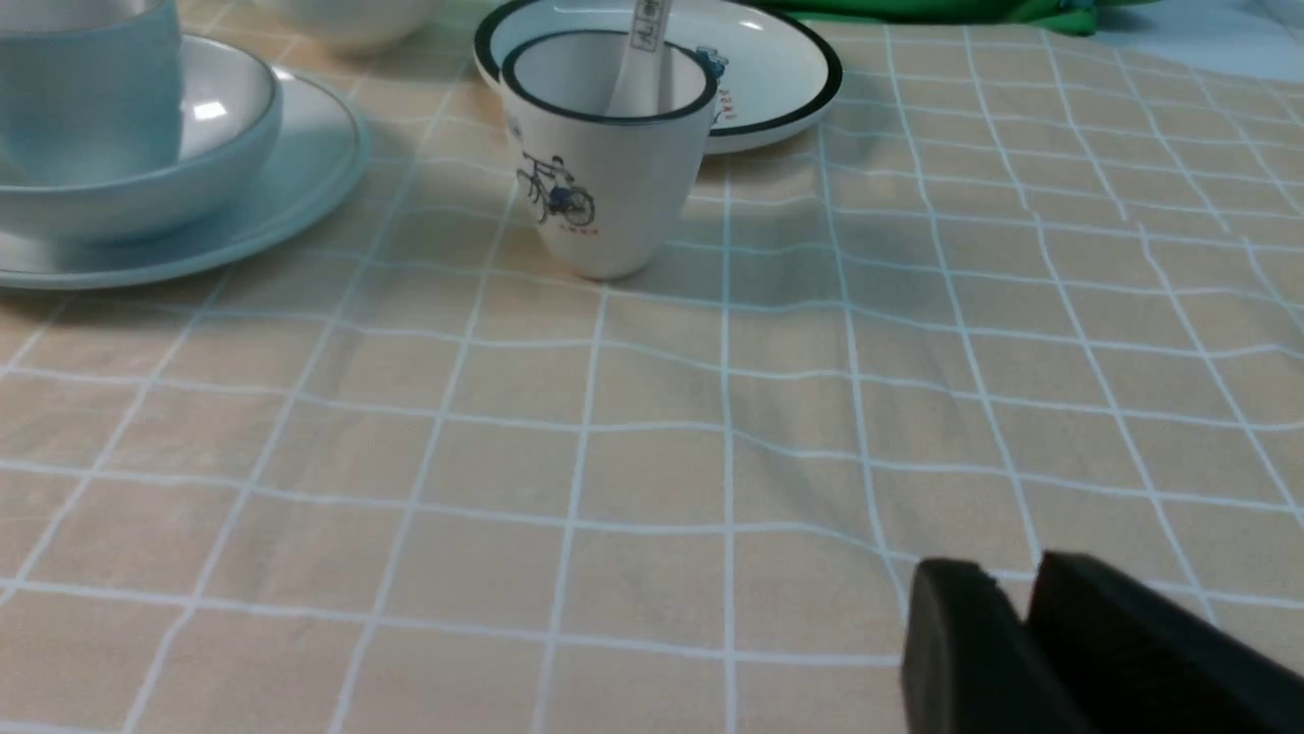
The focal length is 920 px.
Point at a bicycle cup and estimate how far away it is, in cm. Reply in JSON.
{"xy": [604, 166], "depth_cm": 31.7}
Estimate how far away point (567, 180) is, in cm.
32.3
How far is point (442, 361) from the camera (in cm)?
32.4
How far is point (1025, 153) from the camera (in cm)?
48.1
